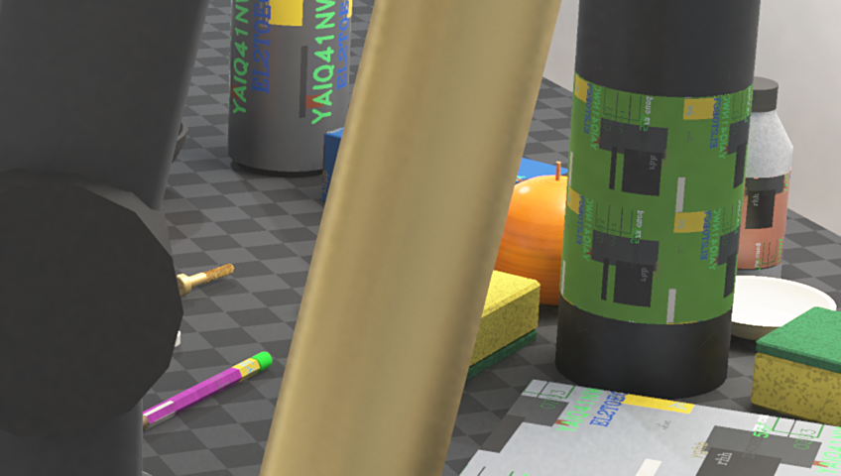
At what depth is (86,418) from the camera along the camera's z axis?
856 millimetres

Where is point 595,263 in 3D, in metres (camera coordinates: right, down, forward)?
(0.086, 0.012, 1.255)

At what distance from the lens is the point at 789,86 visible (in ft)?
5.492

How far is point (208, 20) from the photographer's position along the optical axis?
6.484ft

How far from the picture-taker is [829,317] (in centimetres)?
128.9

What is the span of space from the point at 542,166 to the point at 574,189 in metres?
0.228

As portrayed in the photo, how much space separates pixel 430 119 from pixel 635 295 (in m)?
0.638

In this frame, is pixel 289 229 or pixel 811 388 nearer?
pixel 811 388

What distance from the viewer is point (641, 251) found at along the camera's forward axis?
1.242m

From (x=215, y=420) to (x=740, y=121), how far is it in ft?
0.956

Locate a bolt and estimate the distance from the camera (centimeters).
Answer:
[202,278], 138.5 centimeters

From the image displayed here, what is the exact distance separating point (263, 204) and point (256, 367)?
0.282m

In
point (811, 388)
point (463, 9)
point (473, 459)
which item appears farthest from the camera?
point (811, 388)

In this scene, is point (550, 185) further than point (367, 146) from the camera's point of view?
Yes

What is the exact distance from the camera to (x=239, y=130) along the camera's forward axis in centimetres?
159.1

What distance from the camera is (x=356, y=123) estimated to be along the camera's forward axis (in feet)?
2.081

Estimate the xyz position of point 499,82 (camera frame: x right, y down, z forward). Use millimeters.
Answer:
(19, -38, 624)

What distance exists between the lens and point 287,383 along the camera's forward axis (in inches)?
25.43
